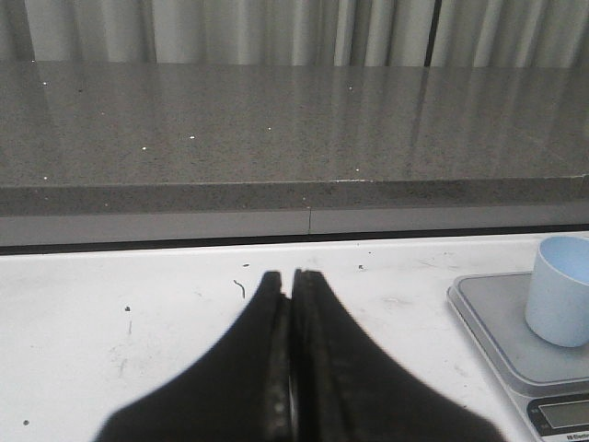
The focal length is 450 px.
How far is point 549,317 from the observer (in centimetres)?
41.6

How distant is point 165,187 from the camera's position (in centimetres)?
55.8

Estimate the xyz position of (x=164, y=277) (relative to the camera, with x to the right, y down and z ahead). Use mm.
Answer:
(-159, 93, 548)

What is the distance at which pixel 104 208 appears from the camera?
1.849ft

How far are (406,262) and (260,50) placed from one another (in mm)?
770

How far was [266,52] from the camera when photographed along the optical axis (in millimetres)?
1172

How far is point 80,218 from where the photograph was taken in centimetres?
56.8

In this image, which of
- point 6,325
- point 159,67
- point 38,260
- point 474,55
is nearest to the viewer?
point 6,325

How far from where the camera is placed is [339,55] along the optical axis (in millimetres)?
1157

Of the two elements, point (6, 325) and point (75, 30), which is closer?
point (6, 325)

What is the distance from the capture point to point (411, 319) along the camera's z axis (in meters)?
0.501

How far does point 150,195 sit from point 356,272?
27.5cm

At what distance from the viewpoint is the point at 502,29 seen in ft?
3.910

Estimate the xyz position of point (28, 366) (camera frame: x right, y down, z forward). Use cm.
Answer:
(-25.1, 15.6, 42.9)

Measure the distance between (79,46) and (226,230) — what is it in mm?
788

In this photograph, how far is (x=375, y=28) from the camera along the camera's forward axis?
3.728 feet

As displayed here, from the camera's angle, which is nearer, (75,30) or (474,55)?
(75,30)

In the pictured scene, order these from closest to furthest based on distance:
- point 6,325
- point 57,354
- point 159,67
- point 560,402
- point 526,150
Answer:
point 560,402 < point 57,354 < point 6,325 < point 526,150 < point 159,67

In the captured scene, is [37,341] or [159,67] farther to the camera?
[159,67]

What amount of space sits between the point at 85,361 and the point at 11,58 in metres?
0.954

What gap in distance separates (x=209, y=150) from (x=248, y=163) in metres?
0.070

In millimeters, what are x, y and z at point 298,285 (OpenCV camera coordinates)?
(1, 21, 113)

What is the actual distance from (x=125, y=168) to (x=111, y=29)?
0.640 m
